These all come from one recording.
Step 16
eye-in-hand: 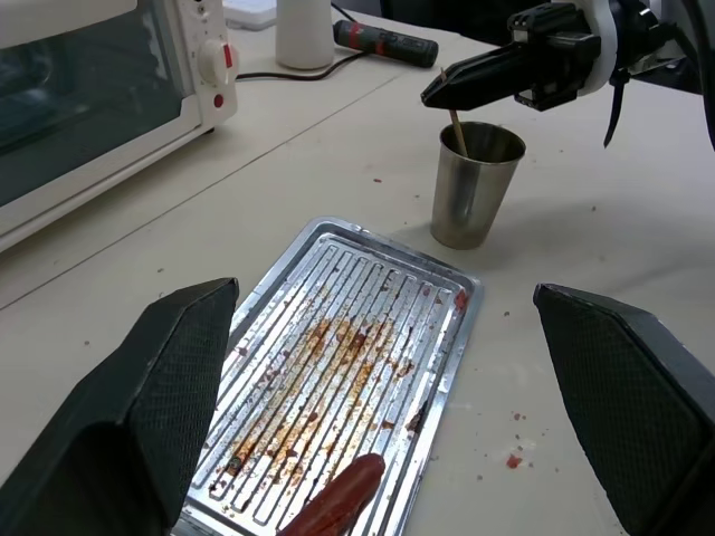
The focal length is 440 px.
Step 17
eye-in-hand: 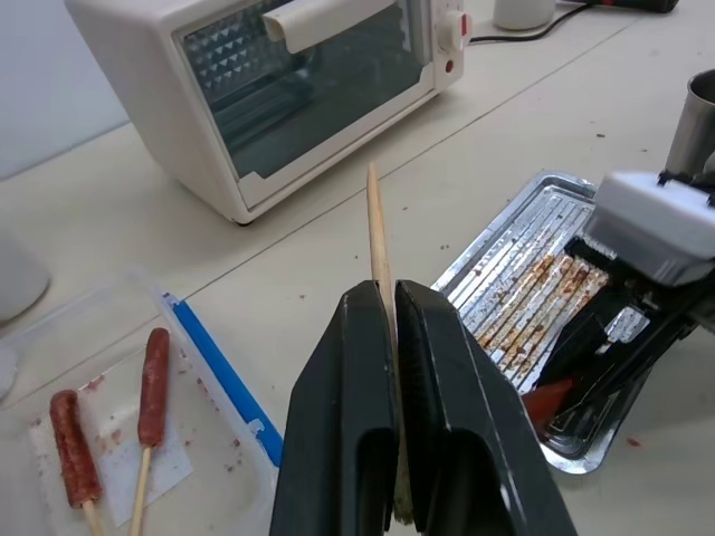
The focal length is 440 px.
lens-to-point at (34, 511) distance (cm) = 25.6
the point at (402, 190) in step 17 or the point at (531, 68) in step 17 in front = point at (402, 190) in step 17
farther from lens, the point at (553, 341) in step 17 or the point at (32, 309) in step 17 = point at (32, 309) in step 17
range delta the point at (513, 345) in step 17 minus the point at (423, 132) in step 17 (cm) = -19.8
